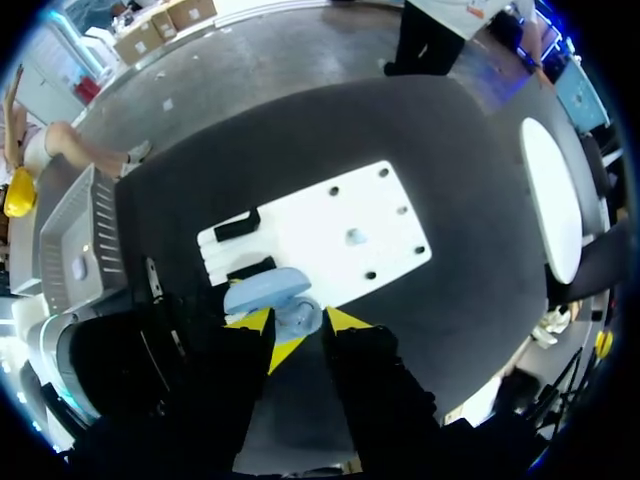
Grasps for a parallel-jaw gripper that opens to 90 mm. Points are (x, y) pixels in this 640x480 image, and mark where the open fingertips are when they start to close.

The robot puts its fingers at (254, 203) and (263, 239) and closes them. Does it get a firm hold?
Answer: Yes

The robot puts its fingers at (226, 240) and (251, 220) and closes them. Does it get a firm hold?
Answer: No

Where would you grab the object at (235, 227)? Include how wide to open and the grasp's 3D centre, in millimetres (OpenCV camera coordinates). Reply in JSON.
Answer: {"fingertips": [[236, 214], [247, 244]], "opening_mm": 41, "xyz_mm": [-84, -5, 261]}

